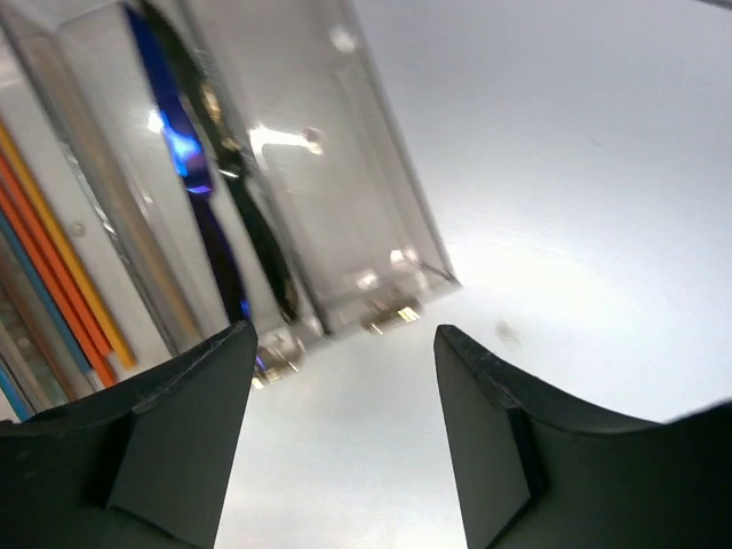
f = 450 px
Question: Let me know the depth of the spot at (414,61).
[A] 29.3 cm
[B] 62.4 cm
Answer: [A]

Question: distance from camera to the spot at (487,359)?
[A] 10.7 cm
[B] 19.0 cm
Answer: [A]

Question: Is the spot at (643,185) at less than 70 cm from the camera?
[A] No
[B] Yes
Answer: [B]

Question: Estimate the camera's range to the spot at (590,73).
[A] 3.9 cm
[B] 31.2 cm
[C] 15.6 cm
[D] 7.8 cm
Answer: [B]

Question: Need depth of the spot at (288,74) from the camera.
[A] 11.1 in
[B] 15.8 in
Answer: [A]

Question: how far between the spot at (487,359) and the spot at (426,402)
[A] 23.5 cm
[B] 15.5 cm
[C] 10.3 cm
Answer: [A]

